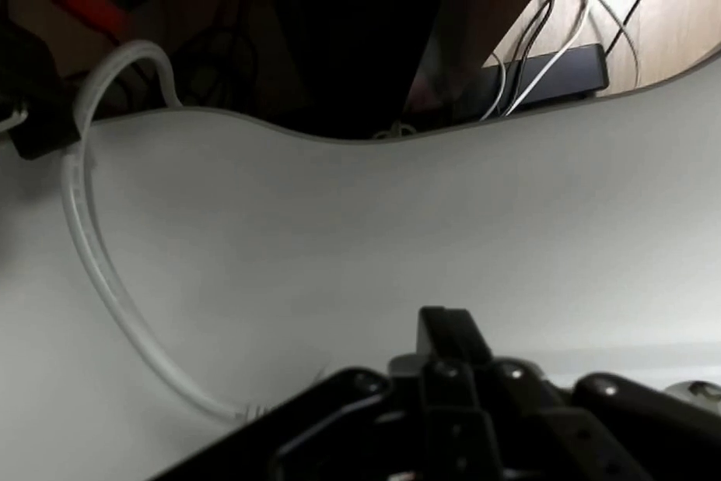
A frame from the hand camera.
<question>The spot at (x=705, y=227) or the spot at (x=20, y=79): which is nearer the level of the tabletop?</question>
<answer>the spot at (x=705, y=227)</answer>
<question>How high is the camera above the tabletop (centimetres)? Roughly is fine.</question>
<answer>23 centimetres</answer>
